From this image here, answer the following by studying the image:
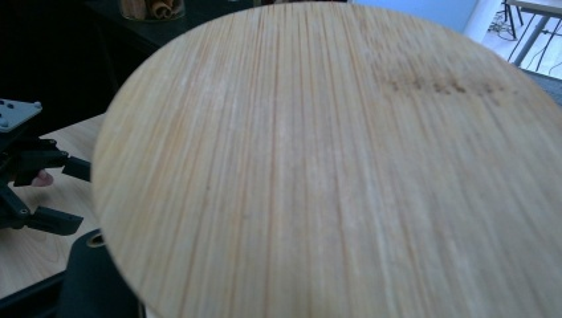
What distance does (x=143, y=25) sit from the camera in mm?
285

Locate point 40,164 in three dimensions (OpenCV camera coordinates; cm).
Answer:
(-27.8, 0.6, 33.0)

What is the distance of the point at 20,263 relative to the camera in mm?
304

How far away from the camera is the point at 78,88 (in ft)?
3.400

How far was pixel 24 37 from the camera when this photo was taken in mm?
887

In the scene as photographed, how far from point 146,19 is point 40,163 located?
20.7 centimetres

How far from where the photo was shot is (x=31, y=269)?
298mm

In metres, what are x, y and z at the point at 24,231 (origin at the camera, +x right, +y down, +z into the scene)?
(-0.299, 0.084, 0.334)

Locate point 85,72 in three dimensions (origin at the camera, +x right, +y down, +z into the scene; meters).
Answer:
(-0.702, -0.313, 1.027)

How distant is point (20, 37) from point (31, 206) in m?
0.830

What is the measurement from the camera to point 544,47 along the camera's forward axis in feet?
5.151

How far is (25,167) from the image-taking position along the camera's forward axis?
31.6cm

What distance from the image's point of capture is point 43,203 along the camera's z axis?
1.201ft

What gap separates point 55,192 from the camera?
0.380m
